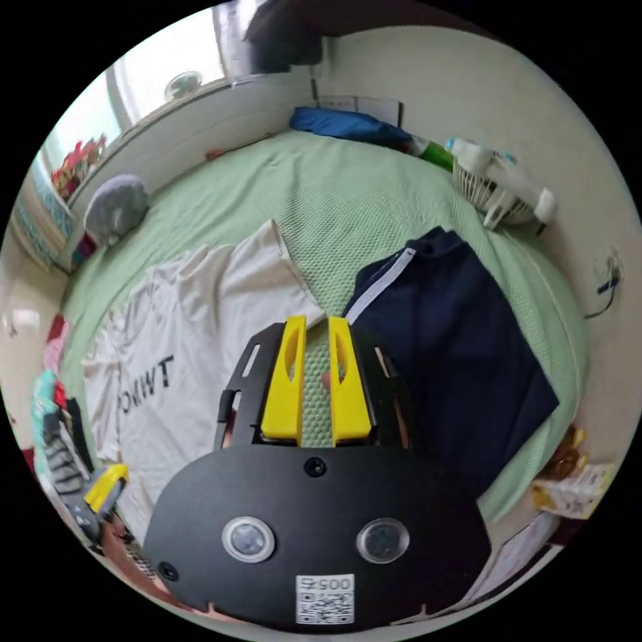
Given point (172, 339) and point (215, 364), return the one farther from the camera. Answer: point (172, 339)
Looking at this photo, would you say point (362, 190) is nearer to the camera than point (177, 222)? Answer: Yep
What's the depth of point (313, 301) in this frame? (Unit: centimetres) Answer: 21.3
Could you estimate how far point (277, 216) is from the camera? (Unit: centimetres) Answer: 29.2
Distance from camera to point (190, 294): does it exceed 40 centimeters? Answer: Nope
